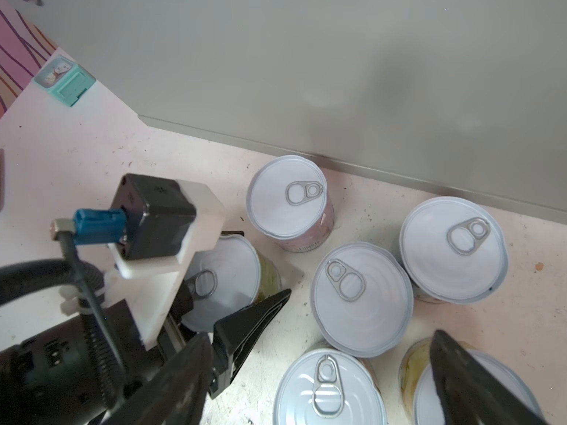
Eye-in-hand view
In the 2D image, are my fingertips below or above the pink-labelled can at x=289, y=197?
below
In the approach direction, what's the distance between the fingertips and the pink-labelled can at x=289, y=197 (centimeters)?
13.7 centimeters
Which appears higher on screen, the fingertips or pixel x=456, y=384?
the fingertips
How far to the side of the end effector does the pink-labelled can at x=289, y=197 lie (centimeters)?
left by 2.2 centimeters
